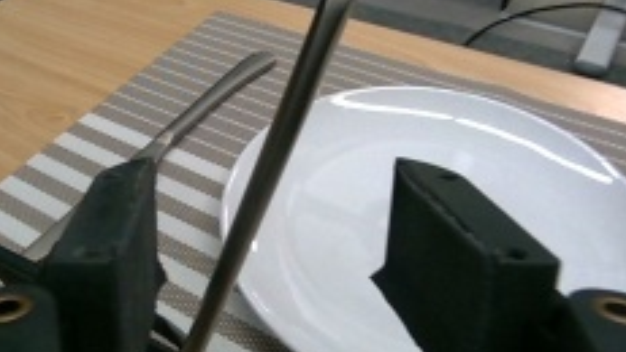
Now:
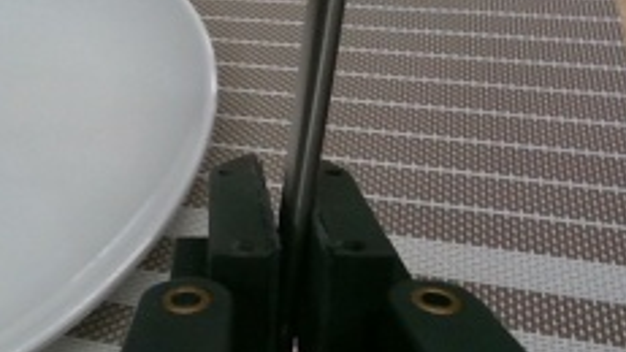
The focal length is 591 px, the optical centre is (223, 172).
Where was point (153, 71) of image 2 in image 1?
[600, 230]
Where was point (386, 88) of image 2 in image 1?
out of view
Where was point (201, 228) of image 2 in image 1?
out of view
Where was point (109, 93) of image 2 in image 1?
[561, 235]
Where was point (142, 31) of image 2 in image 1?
[586, 195]
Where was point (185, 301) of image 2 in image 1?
on the gripper
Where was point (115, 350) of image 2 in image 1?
out of view
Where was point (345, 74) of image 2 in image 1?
out of view
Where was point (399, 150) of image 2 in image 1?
out of view
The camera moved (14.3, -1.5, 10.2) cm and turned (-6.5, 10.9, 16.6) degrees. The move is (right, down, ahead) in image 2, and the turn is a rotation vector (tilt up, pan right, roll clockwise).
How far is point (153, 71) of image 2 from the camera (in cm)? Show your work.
Same point in image 1: (600, 230)
Lens distortion: small
Without the rotation = (600, 230) rotated by (6.5, -10.9, -16.6) degrees = (452, 76)
Disparity in x = 452 - 153 = 299 px
Pixels from centre = 452 - 223 = 229 px
Depth = (focal length * move right - pixels from centre * move ahead) / disparity = (591 * 14.3 - 229 * 10.2) / 299 = (8451.3 - 2335.8) / 299 = 6115.5 / 299 = 20.5 cm
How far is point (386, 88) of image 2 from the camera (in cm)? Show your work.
Same point in image 1: out of view, so can't triangulate
Depth ≈ 19.8 cm
